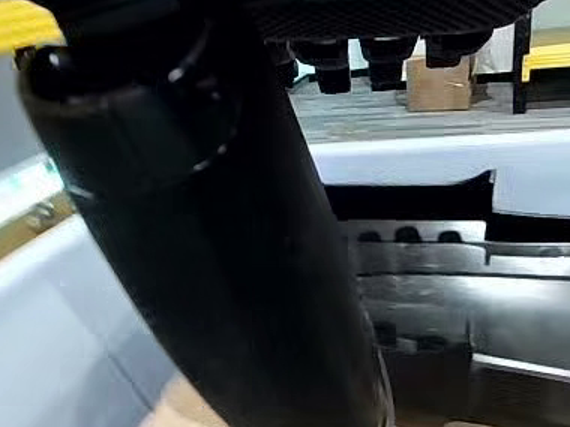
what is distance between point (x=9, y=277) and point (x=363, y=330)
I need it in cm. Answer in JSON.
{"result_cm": 20.4}
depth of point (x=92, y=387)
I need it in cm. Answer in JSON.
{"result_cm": 24.6}
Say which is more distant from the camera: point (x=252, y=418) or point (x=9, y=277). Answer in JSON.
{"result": "point (x=9, y=277)"}
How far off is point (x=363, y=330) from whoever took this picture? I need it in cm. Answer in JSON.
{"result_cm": 8.1}
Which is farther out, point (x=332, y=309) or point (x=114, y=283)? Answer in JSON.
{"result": "point (x=114, y=283)"}
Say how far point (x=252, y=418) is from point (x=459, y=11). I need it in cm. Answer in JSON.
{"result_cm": 7.3}
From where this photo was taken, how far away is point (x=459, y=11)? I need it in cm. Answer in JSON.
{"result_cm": 6.4}
